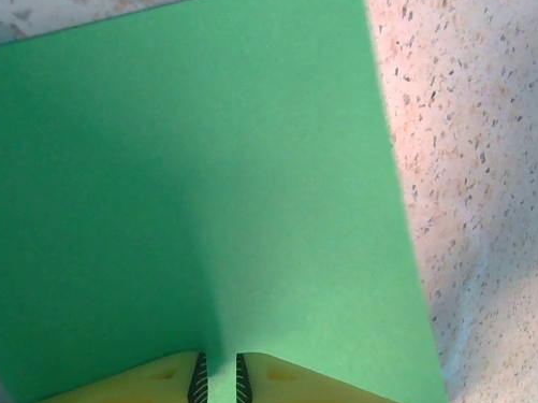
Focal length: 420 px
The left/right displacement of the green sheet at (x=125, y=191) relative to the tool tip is 1.7 centimeters to the left.
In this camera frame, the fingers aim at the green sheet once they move up.
